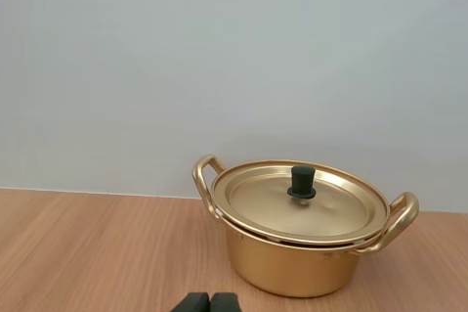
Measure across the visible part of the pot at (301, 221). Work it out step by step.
True size: about 12.4 cm
Opposite edges: (299, 297), (307, 162)
Apparent size = sqrt((307 - 299)^2 + (297 - 162)^2) = 135 px
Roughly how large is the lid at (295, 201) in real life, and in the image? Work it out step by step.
True size: about 16.2 cm
Opposite edges: (211, 190), (388, 215)
Apparent size = sqrt((388 - 211)^2 + (215 - 190)^2) = 179 px
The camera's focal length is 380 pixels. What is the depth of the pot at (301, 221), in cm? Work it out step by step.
Depth = focal length * true size / apparent size = 380 * 12.4 / 135 = 34.9 cm
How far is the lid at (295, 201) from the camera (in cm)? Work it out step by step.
Depth = focal length * true size / apparent size = 380 * 16.2 / 179 = 34.4 cm
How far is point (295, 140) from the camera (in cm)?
47.0
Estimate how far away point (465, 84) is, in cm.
44.4
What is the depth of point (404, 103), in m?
0.452
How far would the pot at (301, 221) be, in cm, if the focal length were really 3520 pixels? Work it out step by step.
Depth = focal length * true size / apparent size = 3520 * 12.4 / 135 = 323.3 cm
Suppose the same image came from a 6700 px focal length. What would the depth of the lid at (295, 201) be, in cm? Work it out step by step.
Depth = focal length * true size / apparent size = 6700 * 16.2 / 179 = 606.4 cm
